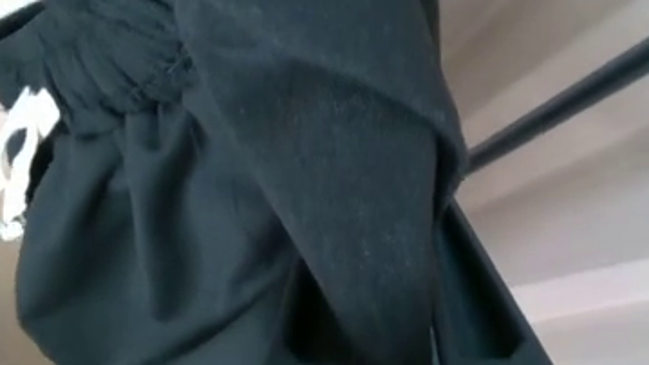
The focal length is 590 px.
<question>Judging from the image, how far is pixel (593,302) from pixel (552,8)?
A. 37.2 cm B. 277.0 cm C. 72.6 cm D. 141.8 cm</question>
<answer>A.</answer>
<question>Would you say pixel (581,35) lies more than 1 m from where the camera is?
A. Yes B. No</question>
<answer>B.</answer>
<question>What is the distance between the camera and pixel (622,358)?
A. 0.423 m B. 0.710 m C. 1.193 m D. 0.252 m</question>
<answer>B.</answer>
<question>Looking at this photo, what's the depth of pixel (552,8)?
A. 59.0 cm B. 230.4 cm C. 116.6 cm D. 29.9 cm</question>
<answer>A.</answer>
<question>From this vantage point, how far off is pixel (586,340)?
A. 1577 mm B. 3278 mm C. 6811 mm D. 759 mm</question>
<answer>D.</answer>
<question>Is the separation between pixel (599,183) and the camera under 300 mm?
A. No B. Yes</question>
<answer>A.</answer>
